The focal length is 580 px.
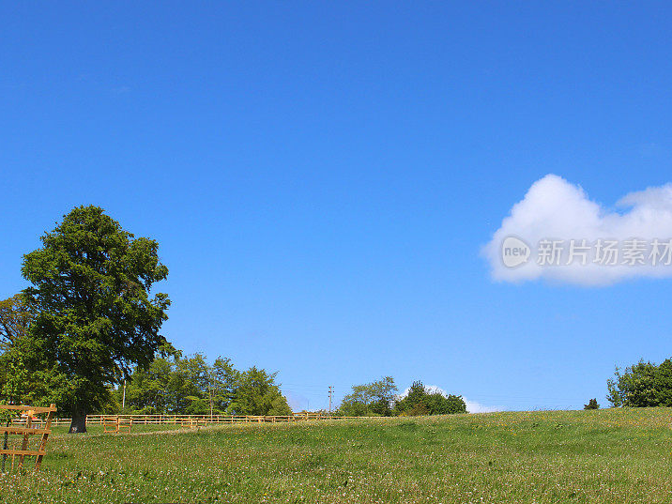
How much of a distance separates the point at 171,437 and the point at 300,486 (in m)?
21.0

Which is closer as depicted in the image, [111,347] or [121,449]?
[121,449]

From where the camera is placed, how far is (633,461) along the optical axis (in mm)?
20361

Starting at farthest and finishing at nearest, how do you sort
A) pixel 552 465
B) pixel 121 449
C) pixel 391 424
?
pixel 391 424
pixel 121 449
pixel 552 465

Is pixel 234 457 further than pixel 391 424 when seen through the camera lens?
No

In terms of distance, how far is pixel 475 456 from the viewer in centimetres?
2005

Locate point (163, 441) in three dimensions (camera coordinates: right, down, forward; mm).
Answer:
(-8275, 9108, 27924)

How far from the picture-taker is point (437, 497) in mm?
12222

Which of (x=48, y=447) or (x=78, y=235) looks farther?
(x=78, y=235)

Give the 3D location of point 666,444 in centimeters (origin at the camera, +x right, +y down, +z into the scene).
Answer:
(1576, 917, 2773)

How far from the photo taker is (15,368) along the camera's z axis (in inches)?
768

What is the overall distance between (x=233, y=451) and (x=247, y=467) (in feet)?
15.3

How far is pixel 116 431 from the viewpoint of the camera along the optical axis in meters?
45.9

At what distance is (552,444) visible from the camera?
28440 millimetres

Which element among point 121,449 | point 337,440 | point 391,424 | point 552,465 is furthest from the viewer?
point 391,424

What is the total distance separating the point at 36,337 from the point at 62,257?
6.00 m

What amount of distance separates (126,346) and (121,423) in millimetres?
14314

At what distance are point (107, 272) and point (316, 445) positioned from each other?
24420 mm

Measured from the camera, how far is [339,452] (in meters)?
20.1

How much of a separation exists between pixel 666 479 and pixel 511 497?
603cm

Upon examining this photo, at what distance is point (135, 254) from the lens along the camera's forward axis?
1723 inches

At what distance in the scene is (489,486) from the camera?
1377 cm

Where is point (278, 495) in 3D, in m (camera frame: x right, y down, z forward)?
(-1.21, 5.10, 12.21)
